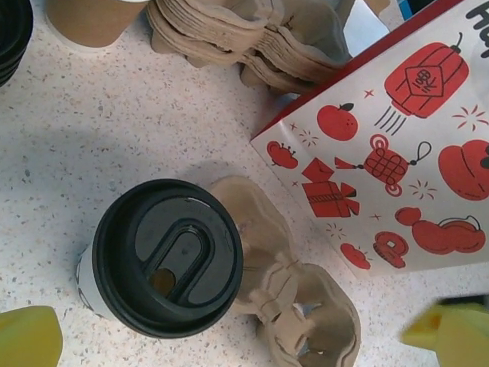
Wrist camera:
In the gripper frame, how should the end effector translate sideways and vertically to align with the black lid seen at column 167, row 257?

4.2 cm left / 5.4 cm down

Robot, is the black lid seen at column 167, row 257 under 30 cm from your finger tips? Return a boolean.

True

